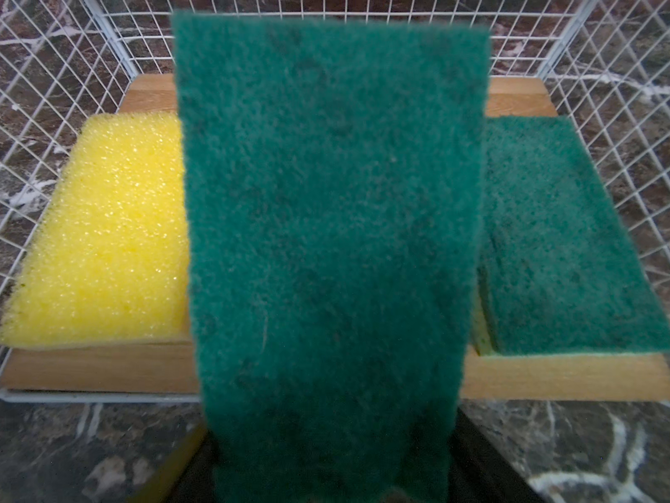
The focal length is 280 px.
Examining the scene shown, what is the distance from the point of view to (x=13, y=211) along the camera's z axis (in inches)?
6.63

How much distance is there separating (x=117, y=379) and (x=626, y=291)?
0.216 meters

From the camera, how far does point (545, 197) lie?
13.5 cm

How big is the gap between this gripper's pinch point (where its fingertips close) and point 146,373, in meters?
0.086

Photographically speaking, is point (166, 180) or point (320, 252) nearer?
point (320, 252)

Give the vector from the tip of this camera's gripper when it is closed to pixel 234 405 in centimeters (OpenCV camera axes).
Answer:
(-2.3, -1.4, -2.9)

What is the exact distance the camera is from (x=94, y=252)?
0.122 metres

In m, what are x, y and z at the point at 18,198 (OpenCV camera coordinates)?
(-0.197, -0.030, 0.171)

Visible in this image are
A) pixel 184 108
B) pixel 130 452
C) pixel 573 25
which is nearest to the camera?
pixel 184 108

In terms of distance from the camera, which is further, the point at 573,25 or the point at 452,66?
the point at 573,25

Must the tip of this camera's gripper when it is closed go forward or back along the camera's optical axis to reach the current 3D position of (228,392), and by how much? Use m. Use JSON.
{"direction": "back", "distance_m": 0.030}

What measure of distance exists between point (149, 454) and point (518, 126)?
233mm

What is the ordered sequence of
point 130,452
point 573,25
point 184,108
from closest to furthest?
point 184,108 < point 130,452 < point 573,25

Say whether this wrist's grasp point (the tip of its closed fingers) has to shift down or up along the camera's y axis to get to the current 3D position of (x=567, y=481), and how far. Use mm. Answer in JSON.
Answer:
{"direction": "down", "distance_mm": 42}

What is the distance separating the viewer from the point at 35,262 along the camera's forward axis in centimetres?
11.9

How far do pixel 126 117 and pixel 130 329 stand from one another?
0.368ft

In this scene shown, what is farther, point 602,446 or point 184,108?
point 602,446

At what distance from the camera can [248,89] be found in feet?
0.182

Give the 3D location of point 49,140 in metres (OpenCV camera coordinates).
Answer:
(-0.197, -0.072, 0.190)

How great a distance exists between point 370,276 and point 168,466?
0.210ft

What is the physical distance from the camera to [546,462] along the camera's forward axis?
0.406ft

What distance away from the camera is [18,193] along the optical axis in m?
0.173

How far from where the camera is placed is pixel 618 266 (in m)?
0.120

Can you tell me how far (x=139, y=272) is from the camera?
119mm

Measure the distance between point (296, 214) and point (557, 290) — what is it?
0.383 feet

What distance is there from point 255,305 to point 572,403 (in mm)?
155

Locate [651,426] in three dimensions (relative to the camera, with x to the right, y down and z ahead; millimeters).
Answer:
(142, 73, 130)
